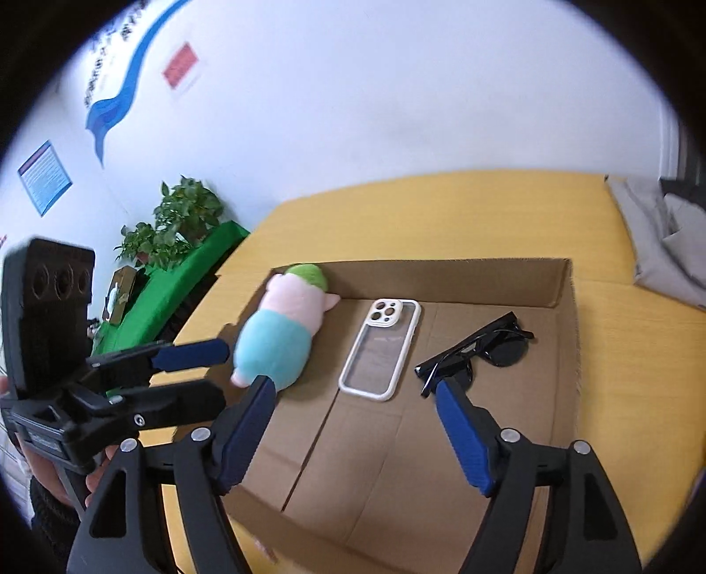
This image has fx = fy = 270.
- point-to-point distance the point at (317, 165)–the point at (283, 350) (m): 0.663
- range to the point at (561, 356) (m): 0.233
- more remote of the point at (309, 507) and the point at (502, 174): point at (502, 174)
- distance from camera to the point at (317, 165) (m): 0.774
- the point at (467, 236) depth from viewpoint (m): 0.455
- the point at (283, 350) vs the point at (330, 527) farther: point at (283, 350)
